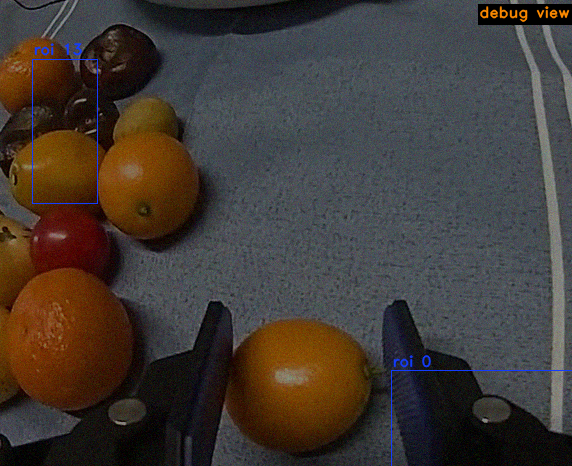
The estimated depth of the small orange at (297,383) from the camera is 11.4 centimeters.
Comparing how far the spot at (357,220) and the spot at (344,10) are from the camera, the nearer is the spot at (357,220).
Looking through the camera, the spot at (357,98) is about 19.4 centimeters away.
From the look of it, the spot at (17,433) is 14.8 centimeters from the camera.
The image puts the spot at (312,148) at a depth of 18.6 centimeters.
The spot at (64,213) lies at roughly 16.8 centimeters from the camera.
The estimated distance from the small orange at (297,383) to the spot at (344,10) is 18.6 centimeters.
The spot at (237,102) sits 21.0 centimeters from the camera.
